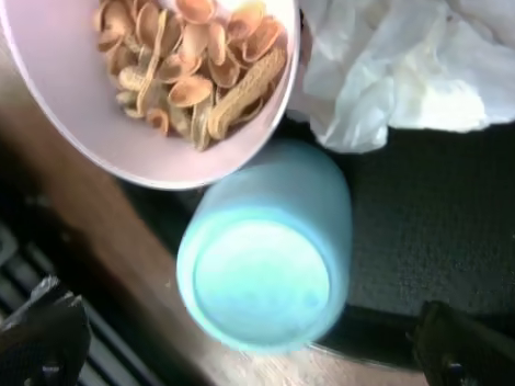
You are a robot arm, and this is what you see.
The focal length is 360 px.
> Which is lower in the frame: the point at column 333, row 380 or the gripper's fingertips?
the point at column 333, row 380
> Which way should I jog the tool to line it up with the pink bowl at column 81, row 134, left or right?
left
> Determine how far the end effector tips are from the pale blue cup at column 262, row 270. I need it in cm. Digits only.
2.0
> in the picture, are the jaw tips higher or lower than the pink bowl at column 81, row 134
lower
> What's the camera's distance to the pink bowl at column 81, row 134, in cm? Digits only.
15.6
